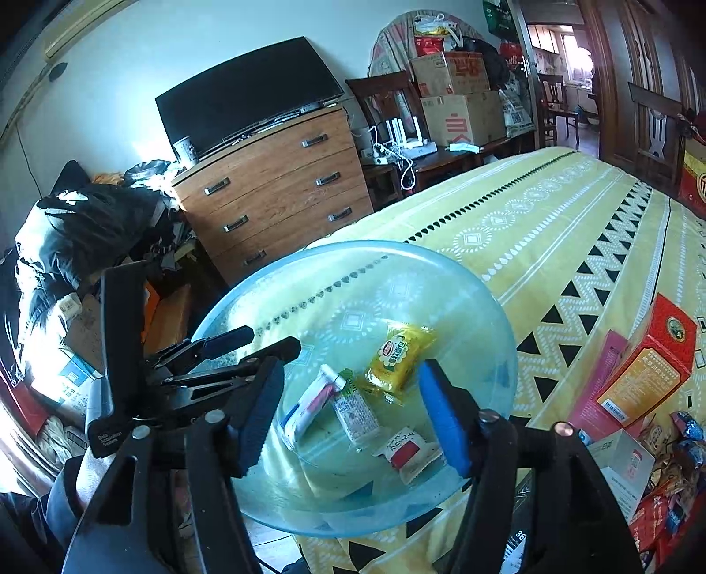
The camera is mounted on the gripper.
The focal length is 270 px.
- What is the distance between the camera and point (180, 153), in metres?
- Around 0.824 metres.
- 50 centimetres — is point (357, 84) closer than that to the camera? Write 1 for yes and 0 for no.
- 0
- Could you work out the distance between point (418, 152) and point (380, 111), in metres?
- Around 0.370 metres.
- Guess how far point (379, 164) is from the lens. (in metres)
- Around 1.211 metres.
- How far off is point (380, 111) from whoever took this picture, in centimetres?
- Around 130.4 centimetres.
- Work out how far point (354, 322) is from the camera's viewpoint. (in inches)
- Around 16.5 inches.
